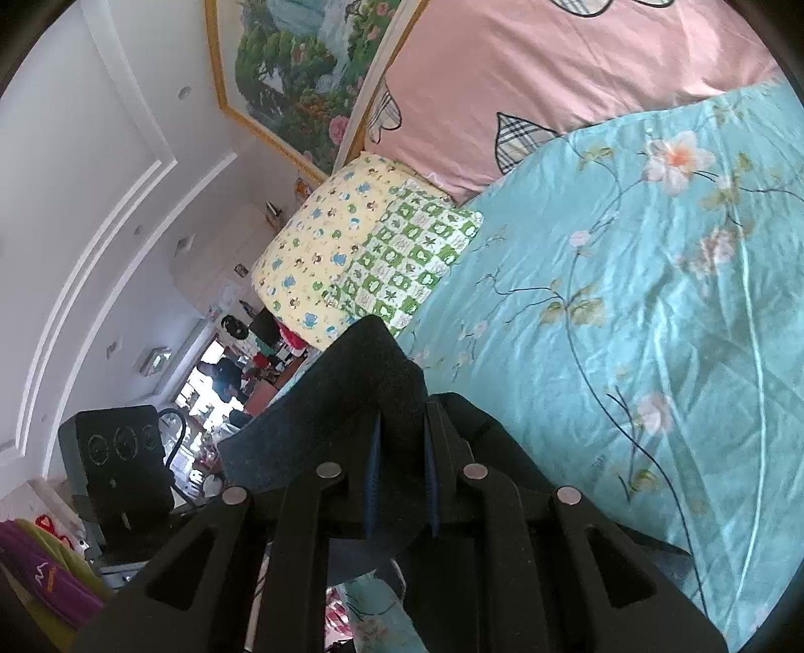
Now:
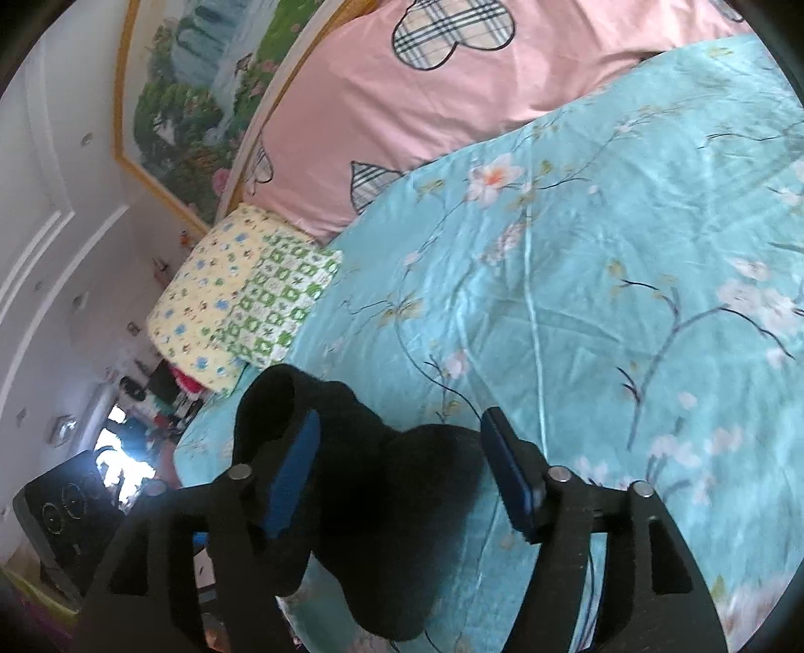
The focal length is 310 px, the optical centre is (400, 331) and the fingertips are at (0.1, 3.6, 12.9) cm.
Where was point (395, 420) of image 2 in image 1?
[557, 464]
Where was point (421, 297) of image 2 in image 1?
[601, 296]
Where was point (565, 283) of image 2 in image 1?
[798, 345]
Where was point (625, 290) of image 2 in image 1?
out of view
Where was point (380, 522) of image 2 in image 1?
out of view
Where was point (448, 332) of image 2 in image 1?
[642, 360]
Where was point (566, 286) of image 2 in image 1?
[799, 349]
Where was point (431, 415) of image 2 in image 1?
[611, 478]
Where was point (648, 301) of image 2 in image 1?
out of view
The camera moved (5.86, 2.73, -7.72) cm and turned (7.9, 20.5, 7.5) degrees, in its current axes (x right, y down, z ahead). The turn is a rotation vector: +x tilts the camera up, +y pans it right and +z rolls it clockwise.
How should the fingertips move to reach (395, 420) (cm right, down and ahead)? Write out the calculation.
In image 1: (557, 464)
Lens distortion: too large to triangulate
Depth by eye ≈ 26.8 cm
Right of the camera ≈ -0.4 cm
Down from the camera ≈ 8.0 cm
From the fingertips = (right, down, depth) - fingertips = (-0.4, 8.0, 26.8) - (0.1, 3.6, 12.9) = (-0.5, 4.4, 13.9) cm
Between the fingers? no
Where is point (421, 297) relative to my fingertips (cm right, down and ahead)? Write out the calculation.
In image 1: (601, 296)
Lens distortion: too large to triangulate
Depth by eye ≈ 36.0 cm
Right of the camera = (x - centre x) * depth / focal length = (421 - 400) * 36.0 / 310 = 2.4 cm
Down from the camera = (y - centre y) * depth / focal length = (297 - 331) * 36.0 / 310 = -3.9 cm
From the fingertips = (right, down, depth) - fingertips = (2.4, -3.9, 36.0) - (0.1, 3.6, 12.9) = (2.3, -7.5, 23.1) cm
Between the fingers? no
